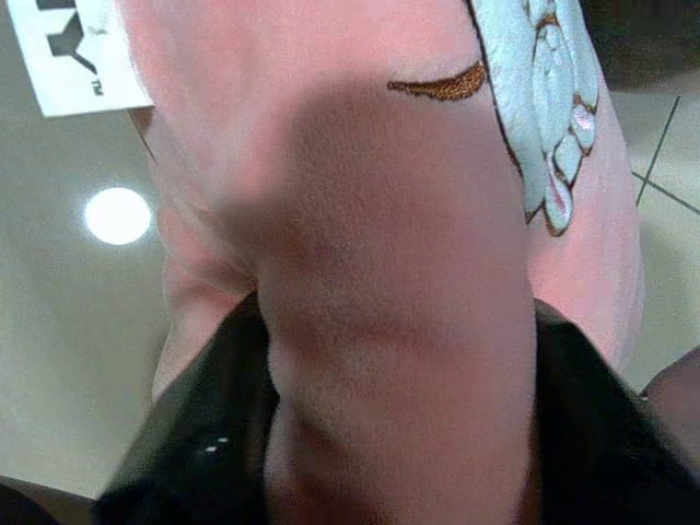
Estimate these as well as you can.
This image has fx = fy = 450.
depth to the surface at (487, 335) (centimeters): 6.2
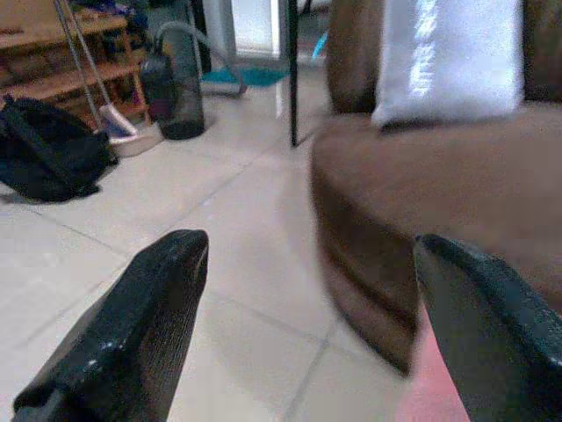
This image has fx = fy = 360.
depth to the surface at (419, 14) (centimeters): 54.8
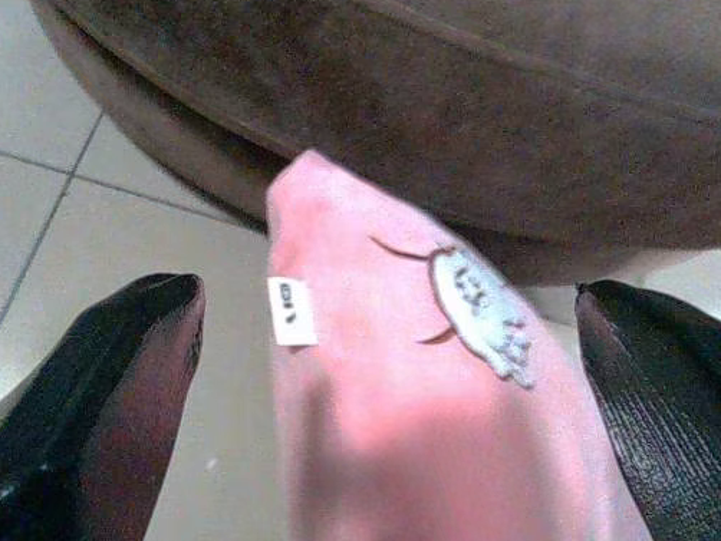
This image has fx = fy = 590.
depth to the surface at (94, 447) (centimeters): 6.4
